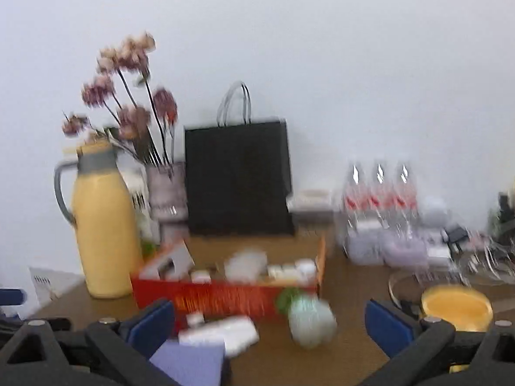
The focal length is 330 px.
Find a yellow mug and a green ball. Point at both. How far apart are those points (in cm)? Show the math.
Yellow mug: pixel (456, 307), depth ≈ 37.0 cm
Green ball: pixel (311, 321), depth ≈ 41.8 cm
Offset in the image plane ≈ 19.0 cm
Depth offset = 41.8 - 37.0 = 4.8 cm
Distance = √(offset in the image plane² + depth offset²) = √(19.0² + 4.8²) = 19.6 cm
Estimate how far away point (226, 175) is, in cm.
75.9
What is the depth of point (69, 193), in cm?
102.6
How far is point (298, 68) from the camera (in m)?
0.753
